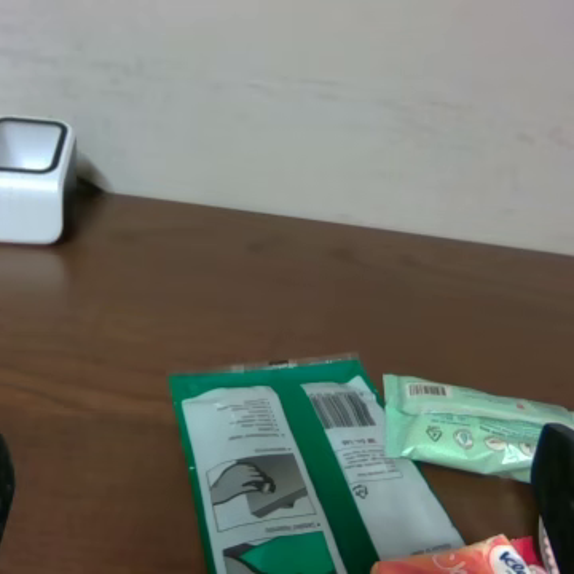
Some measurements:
### Would moving the gripper 0.18 m in its pointing direction leave it still before the green pack at [316, 507]? Reply YES or NO.
NO.

### quick check: the pale green wipes packet left or right of the tool tip
Right.

### The green pack at [316, 507] is on the left or the right of the end effector?
Right.

### How far forward along the tool axis does the pale green wipes packet sit relative to the gripper's fingertips?
0.179 m.

